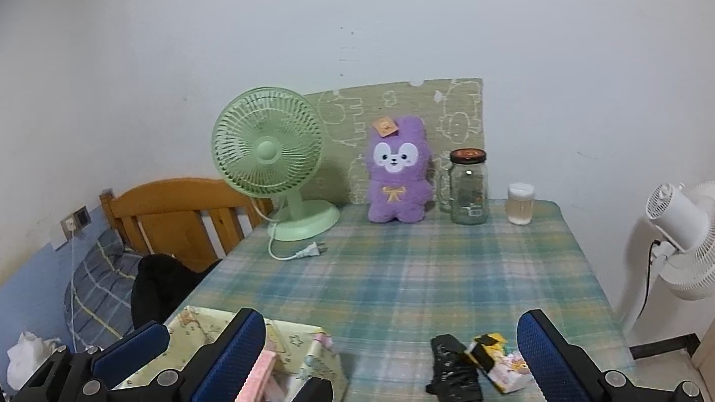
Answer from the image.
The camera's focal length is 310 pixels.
Question: What's the purple plush rabbit at (397, 180)'s width?
Answer: Approx. 5.0 in

Question: What size is the purple plush rabbit at (397, 180) along its longest edge?
Answer: Approx. 8.9 in

Question: Of the two, the purple plush rabbit at (397, 180) and the pale fabric basket at (325, 363), which is closest to the camera?
Answer: The pale fabric basket

Question: Can you tell how far the yellow-pink packet at (503, 362) is from the camera?
Answer: Approx. 11.0 in

